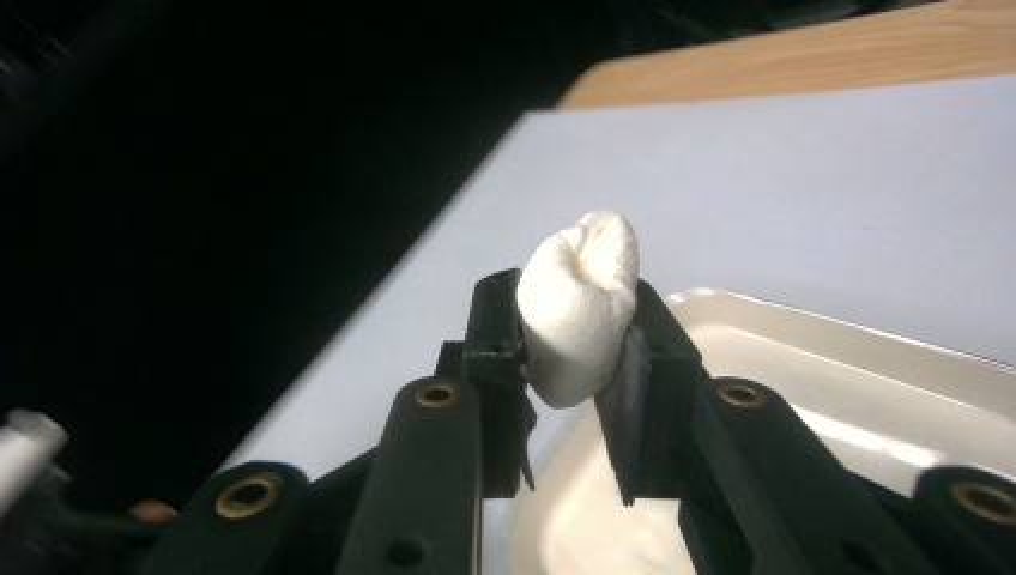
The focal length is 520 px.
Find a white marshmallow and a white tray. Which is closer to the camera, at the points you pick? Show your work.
White marshmallow: at (581, 271), depth ≈ 9.4 cm
White tray: at (904, 401), depth ≈ 17.6 cm
Comparison: 9.4 < 17.6
Closer: white marshmallow
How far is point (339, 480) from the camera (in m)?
0.065
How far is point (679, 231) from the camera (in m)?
0.296
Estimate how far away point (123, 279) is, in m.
0.781
